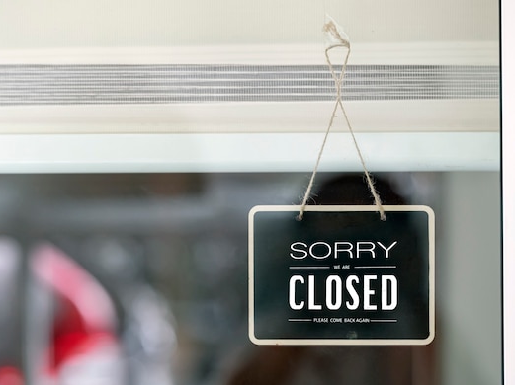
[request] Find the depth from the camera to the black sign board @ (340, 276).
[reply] 119.5 centimeters.
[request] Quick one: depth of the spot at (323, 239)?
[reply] 119.7 centimeters.
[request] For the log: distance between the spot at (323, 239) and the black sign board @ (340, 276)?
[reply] 5.1 centimeters.
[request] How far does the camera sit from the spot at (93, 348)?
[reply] 119.8 centimeters.
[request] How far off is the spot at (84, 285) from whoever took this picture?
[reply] 120.2 centimeters.
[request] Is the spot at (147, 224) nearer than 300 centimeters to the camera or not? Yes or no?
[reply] Yes.
